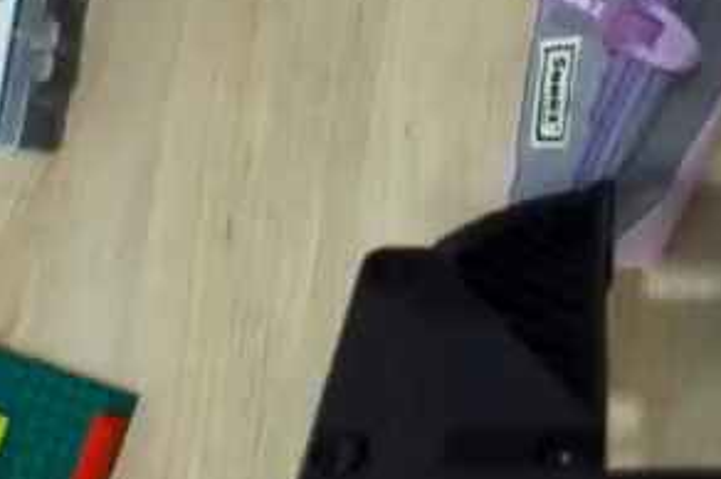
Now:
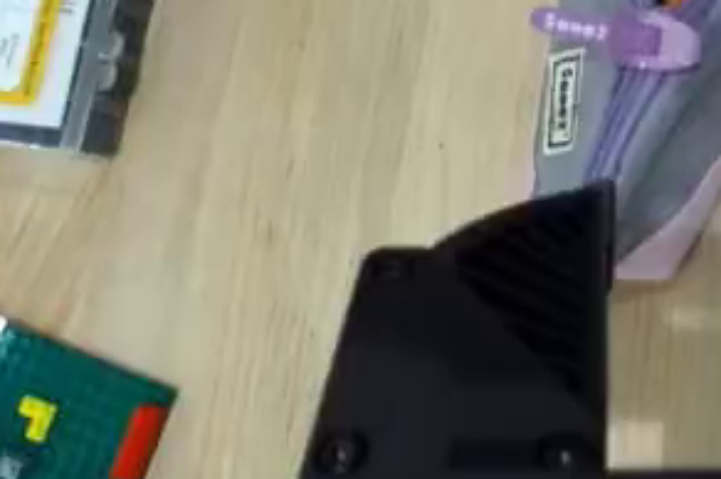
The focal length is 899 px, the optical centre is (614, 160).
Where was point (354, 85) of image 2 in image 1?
[312, 68]
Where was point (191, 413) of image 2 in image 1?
[153, 420]
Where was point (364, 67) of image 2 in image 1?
[321, 49]
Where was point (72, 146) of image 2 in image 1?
[9, 143]
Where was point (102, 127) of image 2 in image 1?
[41, 122]
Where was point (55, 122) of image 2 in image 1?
out of view
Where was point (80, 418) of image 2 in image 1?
[35, 429]
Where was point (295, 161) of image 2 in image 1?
[252, 151]
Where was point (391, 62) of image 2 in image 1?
[350, 44]
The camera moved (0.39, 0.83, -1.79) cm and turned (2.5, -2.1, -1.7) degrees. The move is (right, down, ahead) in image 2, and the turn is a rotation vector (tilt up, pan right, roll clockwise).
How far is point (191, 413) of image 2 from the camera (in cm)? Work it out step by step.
Same point in image 1: (153, 420)
Lens distortion: small
With the camera's turn undone = (153, 420) rotated by (-2.5, 2.1, 1.7) degrees = (180, 445)
Parallax in y = 445 - 413 = 32 px
Pixels from centre = 445 - 160 = 285 px
Depth = (focal length × move down - pixels from centre × move ahead) / parallax = (899 × 0.83 - 285 × (-1.79)) / 32 = (746.17 - (-510.15)) / 32 = 1256.32 / 32 = 39.3 cm
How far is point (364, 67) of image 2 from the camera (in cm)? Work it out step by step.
Same point in image 1: (321, 49)
Lens distortion: small
With the camera's turn undone = (321, 49) rotated by (-2.5, 2.1, 1.7) degrees = (361, 82)
Parallax in y = 82 - 67 = 15 px
Pixels from centre = 82 - 160 = -78 px
Depth = (focal length × move down - pixels from centre × move ahead) / parallax = (899 × 0.83 - (-78) × (-1.79)) / 15 = (746.17 - 139.62) / 15 = 606.55 / 15 = 40.4 cm
